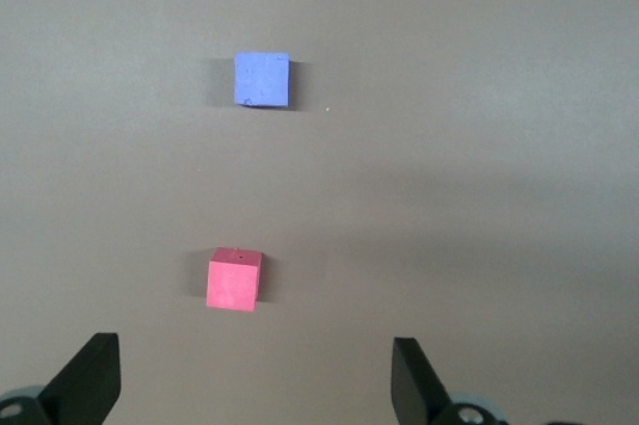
What's the block at pixel 235,268's width in centimetres?
Answer: about 6.1 cm
Guess how far the block at pixel 235,268 is from the lens. Measure in centimetres.
Answer: about 56.2 cm
